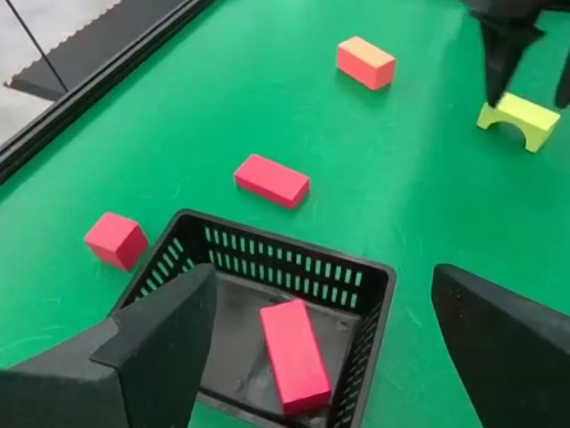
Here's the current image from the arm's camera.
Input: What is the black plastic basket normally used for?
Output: Holding or carrying small items
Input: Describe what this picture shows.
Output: A gripper is over a green table with a black basket holding a red block, and more red blocks and a yellow arch-shaped block lie around it.
Input: If I drew a straight line from the magenta block @ (x=293, y=351) to the spot at pixel (x=158, y=183), how long would it be, in mm?
Output: 218 mm
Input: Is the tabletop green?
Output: Yes, the tabletop is green.
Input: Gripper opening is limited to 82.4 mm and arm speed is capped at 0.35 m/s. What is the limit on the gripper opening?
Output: 82.4 mm
